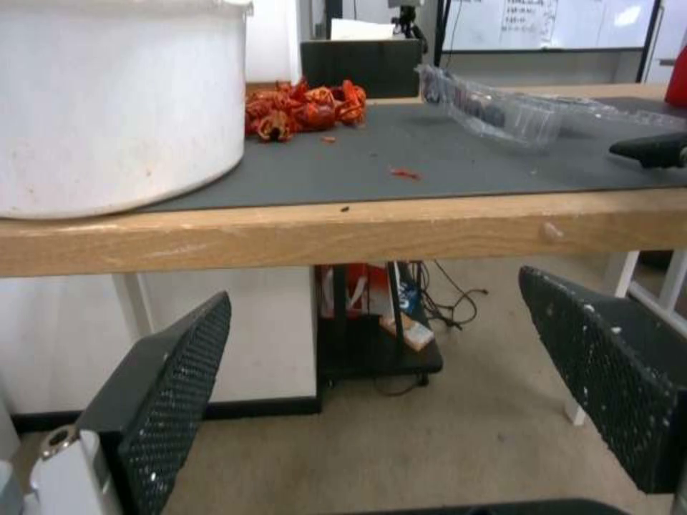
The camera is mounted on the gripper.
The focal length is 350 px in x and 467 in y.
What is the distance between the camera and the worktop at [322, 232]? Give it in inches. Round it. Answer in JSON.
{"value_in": 8}
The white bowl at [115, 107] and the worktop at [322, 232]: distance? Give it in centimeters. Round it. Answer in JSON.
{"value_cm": 12}
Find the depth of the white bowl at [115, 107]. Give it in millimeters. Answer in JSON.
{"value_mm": 187}
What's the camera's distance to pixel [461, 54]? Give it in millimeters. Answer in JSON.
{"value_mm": 2449}
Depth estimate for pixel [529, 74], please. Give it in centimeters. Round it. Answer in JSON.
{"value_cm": 279}
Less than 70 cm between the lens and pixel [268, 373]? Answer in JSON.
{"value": false}
